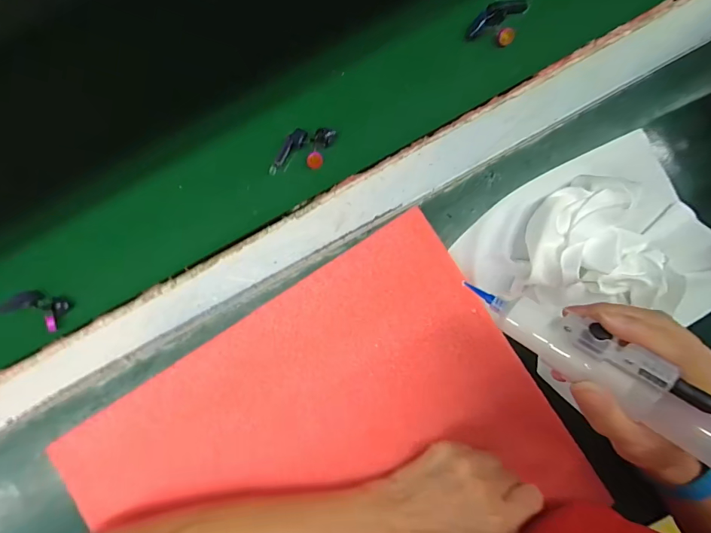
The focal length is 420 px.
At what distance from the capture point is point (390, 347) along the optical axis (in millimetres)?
322

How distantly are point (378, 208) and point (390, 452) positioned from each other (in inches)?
7.33

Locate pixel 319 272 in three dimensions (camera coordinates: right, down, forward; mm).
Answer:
(-27, 5, 326)

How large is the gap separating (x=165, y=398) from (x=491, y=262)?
270mm

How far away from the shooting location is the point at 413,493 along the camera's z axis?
0.285 m

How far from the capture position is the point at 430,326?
1.052 ft

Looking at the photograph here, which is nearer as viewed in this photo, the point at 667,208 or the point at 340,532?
the point at 340,532

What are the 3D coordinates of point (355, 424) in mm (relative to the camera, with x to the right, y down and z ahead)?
(0, 119, 317)

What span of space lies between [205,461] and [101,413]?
0.089m

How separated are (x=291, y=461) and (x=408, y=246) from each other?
0.182m

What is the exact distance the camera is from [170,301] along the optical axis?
0.337 metres

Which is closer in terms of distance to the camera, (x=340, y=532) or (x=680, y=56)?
(x=340, y=532)

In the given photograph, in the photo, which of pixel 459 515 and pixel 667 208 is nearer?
pixel 459 515

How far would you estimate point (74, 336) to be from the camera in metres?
0.340

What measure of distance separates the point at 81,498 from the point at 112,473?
0.031 m

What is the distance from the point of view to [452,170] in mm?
336

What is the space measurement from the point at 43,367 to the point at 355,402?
0.251 m

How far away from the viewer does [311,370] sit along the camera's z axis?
0.322 m

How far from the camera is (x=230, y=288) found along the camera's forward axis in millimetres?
336

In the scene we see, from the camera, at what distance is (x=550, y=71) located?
13.46 inches

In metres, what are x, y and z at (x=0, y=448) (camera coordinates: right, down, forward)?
(-0.281, 0.144, 0.336)
